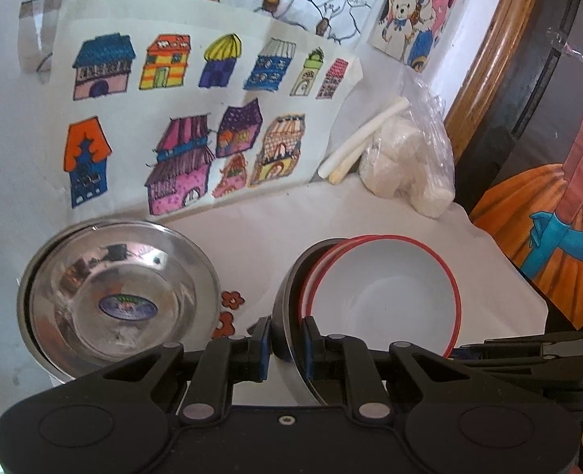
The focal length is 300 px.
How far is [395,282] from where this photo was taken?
0.165 m

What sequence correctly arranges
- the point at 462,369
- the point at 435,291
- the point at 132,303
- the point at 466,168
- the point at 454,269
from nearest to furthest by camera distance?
the point at 462,369
the point at 435,291
the point at 132,303
the point at 454,269
the point at 466,168

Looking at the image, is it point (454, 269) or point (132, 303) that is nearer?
point (132, 303)

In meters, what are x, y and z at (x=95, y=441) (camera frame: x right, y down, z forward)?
(-0.039, 0.040, 0.039)

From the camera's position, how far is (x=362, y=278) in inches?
6.38

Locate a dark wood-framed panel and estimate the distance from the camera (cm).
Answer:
(516, 96), 60.6 cm

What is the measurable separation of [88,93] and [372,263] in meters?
0.228

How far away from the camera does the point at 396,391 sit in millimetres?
80

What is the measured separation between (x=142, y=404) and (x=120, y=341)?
0.173 metres

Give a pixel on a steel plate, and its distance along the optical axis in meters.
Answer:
(286, 305), 0.142 meters

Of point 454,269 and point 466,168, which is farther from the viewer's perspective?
point 466,168

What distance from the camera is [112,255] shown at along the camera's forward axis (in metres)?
0.236

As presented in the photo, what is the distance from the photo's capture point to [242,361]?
9.6 centimetres

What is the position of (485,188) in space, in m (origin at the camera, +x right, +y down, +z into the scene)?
(0.593, -0.155, 0.774)

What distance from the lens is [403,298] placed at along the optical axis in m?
0.163

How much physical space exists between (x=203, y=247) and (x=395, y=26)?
0.424 meters

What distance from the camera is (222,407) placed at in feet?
0.190

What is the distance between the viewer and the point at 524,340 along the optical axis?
158 millimetres

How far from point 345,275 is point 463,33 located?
696 millimetres
